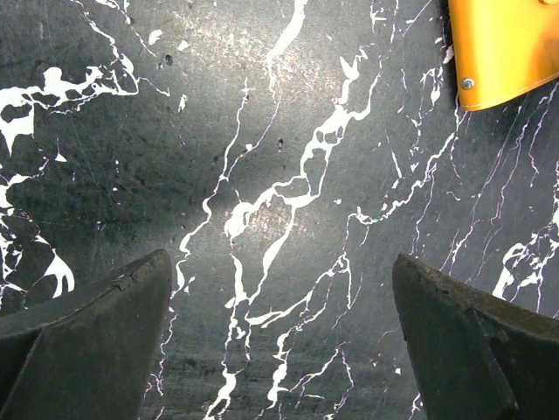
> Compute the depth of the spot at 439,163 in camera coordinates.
22.9 cm
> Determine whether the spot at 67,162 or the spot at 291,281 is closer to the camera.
the spot at 67,162
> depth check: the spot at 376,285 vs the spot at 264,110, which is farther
the spot at 376,285
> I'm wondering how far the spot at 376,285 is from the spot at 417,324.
12.7 cm
